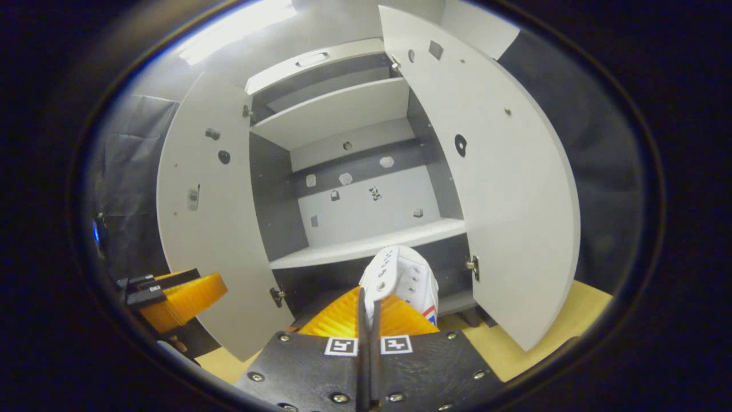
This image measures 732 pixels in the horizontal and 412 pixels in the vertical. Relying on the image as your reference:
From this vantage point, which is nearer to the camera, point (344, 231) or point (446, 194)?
point (446, 194)

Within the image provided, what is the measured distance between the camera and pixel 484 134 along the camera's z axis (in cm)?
17.7

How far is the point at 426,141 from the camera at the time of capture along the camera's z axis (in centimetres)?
49.0

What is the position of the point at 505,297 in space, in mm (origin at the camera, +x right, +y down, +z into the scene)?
(217, 156, 194)

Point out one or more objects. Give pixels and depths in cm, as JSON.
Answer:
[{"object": "white shoe", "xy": [403, 274], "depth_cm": 14.3}]

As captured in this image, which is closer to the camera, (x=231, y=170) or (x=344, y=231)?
(x=231, y=170)

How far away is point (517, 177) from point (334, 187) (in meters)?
0.596

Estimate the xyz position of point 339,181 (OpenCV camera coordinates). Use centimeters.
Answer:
(-10.0, -12.0, 66.4)

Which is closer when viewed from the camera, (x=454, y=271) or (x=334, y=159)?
(x=454, y=271)

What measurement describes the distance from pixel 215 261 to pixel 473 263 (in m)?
0.503

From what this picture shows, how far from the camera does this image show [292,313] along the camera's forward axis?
40.1 cm

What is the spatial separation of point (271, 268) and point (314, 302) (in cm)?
21.2

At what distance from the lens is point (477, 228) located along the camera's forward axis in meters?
0.284

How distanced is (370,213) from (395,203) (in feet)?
0.324

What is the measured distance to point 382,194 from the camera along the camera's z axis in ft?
2.139

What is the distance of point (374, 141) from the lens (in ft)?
2.124

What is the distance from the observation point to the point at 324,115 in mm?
504

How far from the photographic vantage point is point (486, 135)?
172mm
